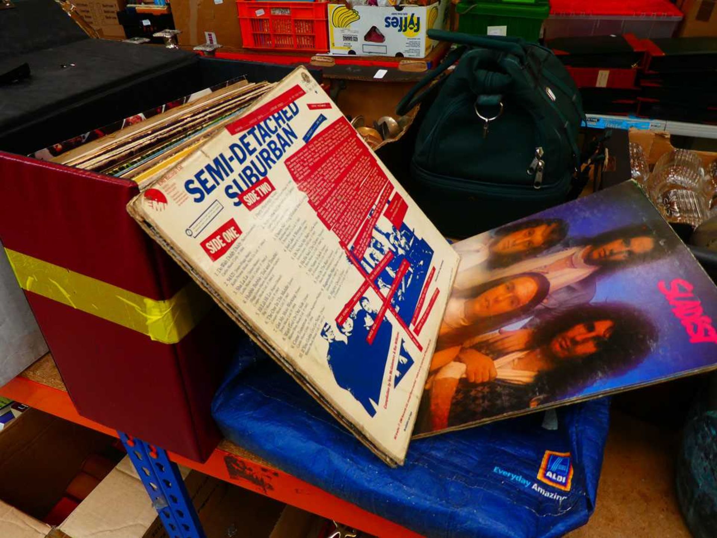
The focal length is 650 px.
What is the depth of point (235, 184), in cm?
64.3
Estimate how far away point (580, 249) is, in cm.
84.3
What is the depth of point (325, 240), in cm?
70.9
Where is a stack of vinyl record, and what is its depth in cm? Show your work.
Pixel: (155, 133)
Edges: (35, 157), (272, 86)
Apparent size = sqrt((272 - 35)^2 + (157 - 86)^2) = 247 px
True size ≈ 28.0 cm
Distance from the camera = focal length * true size / apparent size = 650 * 28.0 / 247 = 73.7 cm
